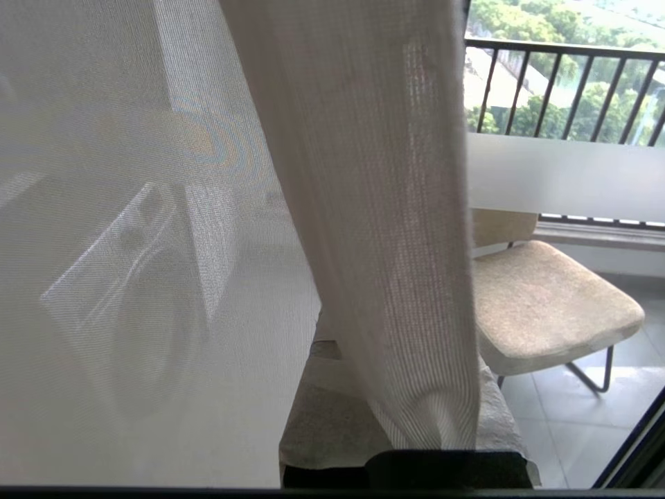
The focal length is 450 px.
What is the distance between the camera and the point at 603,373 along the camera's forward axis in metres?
1.688

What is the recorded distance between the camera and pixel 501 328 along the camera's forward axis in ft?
4.503

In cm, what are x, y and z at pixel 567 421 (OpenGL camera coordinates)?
(82.8, -60.6, -155.4)

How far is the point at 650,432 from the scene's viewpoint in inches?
20.73

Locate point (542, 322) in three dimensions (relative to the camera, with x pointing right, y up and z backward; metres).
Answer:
(0.667, -0.233, -1.413)

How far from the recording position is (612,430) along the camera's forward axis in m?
1.531

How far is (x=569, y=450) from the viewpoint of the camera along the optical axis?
4.842ft

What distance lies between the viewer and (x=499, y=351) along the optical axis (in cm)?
130.2

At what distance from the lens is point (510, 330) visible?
1.370 m

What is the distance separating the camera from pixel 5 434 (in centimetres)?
70.2

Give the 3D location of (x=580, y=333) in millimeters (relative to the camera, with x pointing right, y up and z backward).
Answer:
(775, -261, -1384)

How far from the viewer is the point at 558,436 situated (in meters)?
1.511
